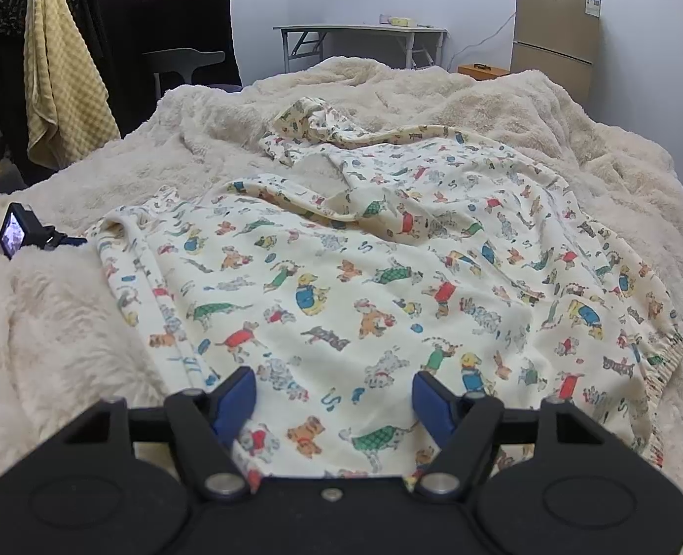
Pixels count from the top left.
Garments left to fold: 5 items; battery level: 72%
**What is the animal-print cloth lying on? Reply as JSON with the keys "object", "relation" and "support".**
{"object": "animal-print cloth", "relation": "on", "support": "fluffy cream blanket"}

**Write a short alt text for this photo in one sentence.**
A white cloth printed with colourful little animals lies rumpled on a fluffy surface in front of a black gripper with blue tips.

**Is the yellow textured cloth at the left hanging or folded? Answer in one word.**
Hanging

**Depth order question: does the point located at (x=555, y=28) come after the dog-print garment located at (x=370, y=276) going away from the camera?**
Yep.

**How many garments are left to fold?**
There are 5 items left to fold.

